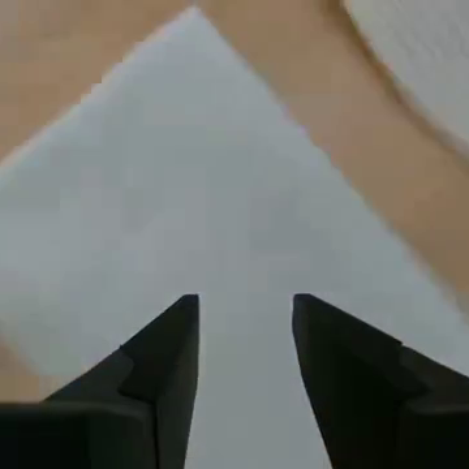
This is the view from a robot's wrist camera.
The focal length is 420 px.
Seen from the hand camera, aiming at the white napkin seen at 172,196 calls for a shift up.
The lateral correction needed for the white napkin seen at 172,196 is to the left.
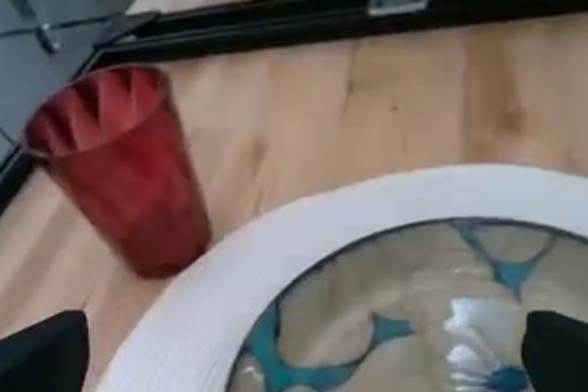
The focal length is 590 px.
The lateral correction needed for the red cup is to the left.
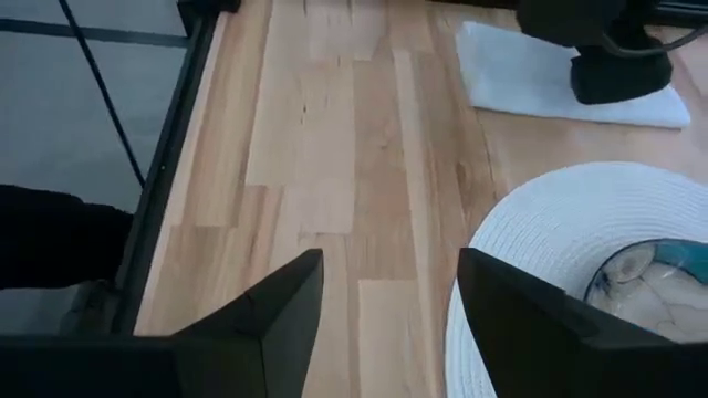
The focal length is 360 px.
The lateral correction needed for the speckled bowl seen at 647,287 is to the right.
